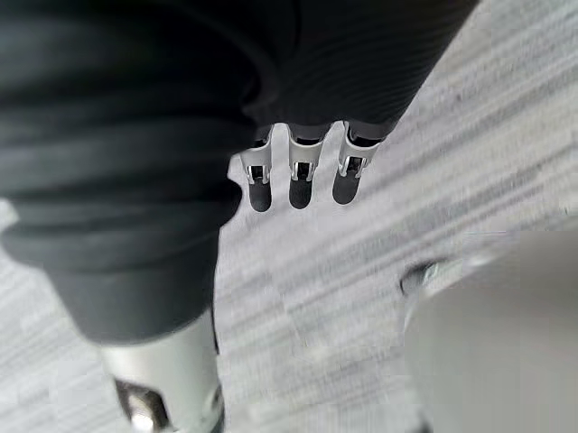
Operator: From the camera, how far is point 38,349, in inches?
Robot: 33.8 inches
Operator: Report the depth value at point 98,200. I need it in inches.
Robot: 1.7 inches
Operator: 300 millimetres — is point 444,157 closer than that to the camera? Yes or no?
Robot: No
